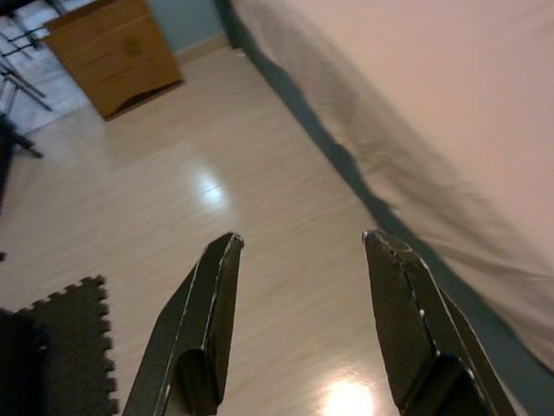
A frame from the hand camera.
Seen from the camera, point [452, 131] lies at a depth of 0.593 metres.
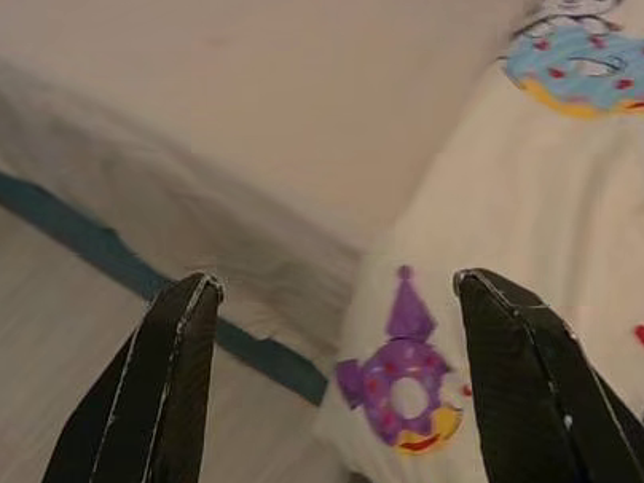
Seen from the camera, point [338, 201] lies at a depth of 0.583 metres.
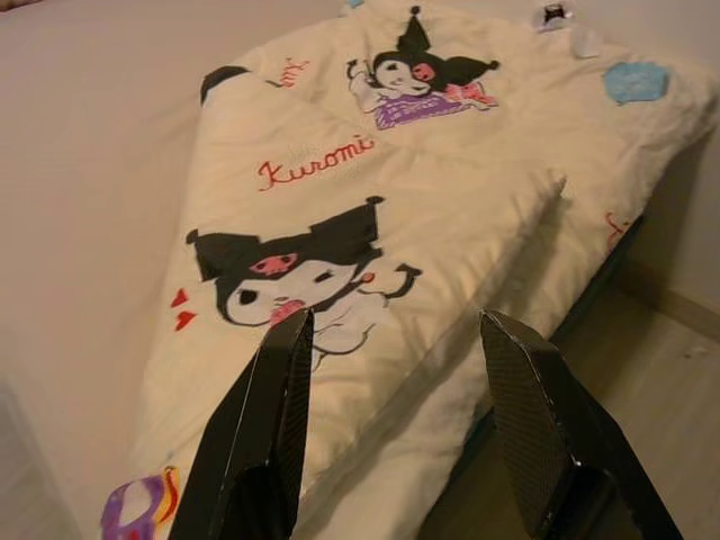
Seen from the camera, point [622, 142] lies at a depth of 0.583 metres.
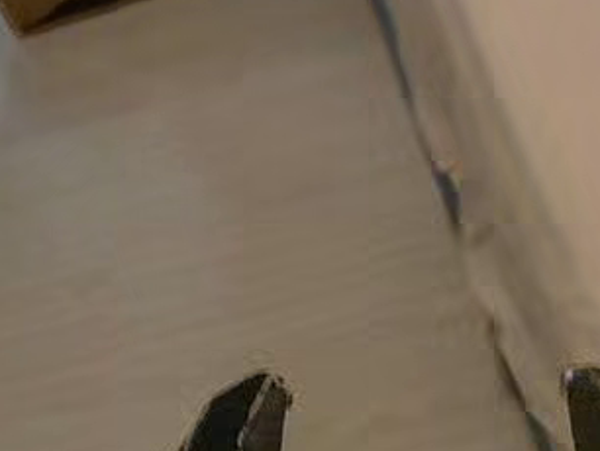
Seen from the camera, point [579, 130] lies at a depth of 0.614 metres.
